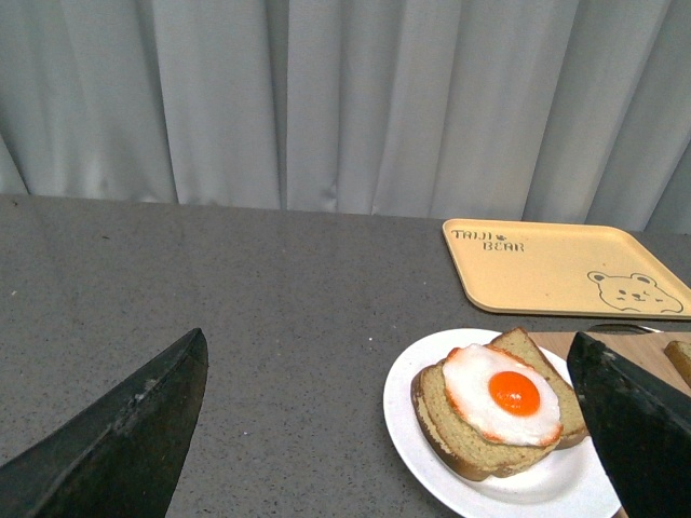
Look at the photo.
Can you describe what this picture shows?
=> A dark gripper reaches over a grey table with a fried egg on bread on a white plate, a yellow tray with a bear design behind it, part of a wooden board at the right, and a grey curtain in the background.
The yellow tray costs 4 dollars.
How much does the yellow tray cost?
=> The yellow tray costs 4 dollars.
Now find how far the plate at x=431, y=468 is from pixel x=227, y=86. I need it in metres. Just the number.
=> 0.561
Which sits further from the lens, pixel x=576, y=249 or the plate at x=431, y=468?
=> pixel x=576, y=249
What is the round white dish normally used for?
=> Serving food
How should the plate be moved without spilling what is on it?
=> Hold it firmly by the rim, keep it level and move it slowly.
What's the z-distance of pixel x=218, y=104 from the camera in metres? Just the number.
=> 0.638
